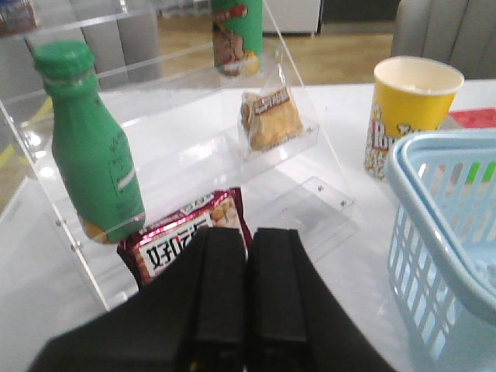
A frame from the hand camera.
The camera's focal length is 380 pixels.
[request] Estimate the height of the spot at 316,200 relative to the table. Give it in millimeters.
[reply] About 0 mm
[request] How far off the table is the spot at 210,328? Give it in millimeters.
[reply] About 343 mm
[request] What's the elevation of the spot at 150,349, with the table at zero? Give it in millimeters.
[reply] About 351 mm
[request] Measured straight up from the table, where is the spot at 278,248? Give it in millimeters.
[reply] About 332 mm
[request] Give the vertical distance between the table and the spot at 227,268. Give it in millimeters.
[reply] About 335 mm
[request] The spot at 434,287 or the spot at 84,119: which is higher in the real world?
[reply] The spot at 84,119
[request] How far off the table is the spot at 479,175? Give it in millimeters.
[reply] About 136 mm
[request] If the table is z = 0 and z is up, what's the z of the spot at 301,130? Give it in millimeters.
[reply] About 123 mm
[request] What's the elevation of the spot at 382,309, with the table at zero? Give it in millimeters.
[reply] About 0 mm
